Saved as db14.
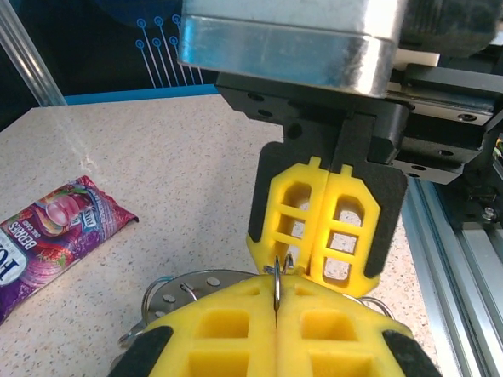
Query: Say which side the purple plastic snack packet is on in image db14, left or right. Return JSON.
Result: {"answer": "left"}
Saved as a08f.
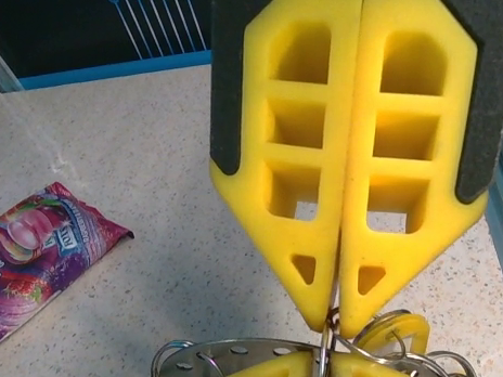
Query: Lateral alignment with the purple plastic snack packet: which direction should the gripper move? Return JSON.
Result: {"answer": "left"}
